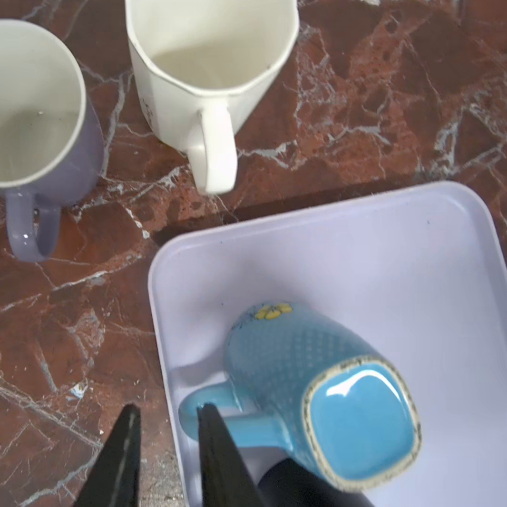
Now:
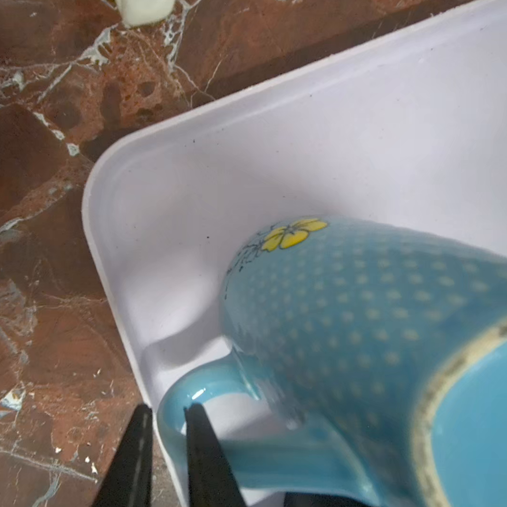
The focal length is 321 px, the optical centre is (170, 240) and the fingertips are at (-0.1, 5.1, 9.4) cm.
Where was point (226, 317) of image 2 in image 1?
[227, 358]
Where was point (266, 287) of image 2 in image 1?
[253, 340]
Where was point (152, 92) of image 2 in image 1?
[199, 208]
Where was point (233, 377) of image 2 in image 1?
[228, 395]
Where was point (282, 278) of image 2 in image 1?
[262, 336]
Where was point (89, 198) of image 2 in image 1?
[153, 268]
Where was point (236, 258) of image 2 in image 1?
[238, 320]
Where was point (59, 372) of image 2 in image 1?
[112, 377]
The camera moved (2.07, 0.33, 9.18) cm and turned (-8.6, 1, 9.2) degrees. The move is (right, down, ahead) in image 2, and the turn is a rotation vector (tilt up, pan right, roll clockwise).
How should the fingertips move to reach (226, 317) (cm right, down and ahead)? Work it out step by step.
Match in image 1: (227, 358)
Lens distortion: small, but non-square pixels can throw off triangulation
Depth ≈ 14.0 cm
Right of the camera ≈ 2.5 cm
Down from the camera ≈ 3.2 cm
From the fingertips = (right, down, depth) - fingertips = (2.5, 3.2, 14.0) - (-0.1, 5.1, 9.4) = (2.6, -1.9, 4.6) cm
Is that point where the fingertips would close? no
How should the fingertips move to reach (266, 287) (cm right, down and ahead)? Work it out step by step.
Match in image 1: (253, 340)
Lens distortion: small, but non-square pixels can throw off triangulation
Depth ≈ 11.1 cm
Right of the camera = (x - centre x) × depth / focal length = (266 - 170) × 11.1 / 321 = 3.3 cm
Down from the camera = (y - centre y) × depth / focal length = (287 - 240) × 11.1 / 321 = 1.6 cm
From the fingertips = (right, down, depth) - fingertips = (3.3, 1.6, 11.1) - (-0.1, 5.1, 9.4) = (3.4, -3.5, 1.7) cm
Is that point where the fingertips would close? no
